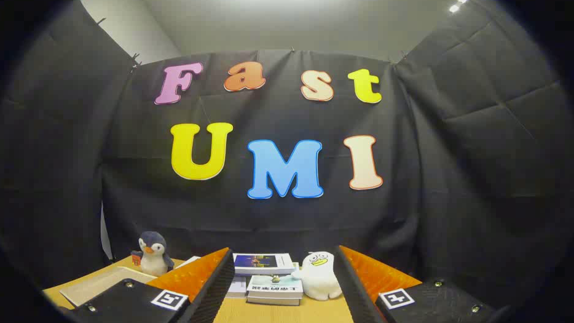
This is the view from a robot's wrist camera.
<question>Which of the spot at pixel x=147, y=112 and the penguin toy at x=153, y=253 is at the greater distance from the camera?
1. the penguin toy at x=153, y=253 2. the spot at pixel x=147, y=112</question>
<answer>2</answer>
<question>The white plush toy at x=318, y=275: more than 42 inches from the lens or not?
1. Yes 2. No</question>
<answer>2</answer>
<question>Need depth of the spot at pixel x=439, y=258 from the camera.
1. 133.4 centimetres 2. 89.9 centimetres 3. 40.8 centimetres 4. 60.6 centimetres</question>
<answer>4</answer>
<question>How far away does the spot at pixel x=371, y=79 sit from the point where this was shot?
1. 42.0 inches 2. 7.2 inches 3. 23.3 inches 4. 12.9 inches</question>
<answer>1</answer>
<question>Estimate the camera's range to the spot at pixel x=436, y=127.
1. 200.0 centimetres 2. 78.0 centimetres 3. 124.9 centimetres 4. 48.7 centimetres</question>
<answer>2</answer>
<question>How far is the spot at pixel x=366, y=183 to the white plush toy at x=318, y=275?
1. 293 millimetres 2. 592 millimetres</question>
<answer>2</answer>
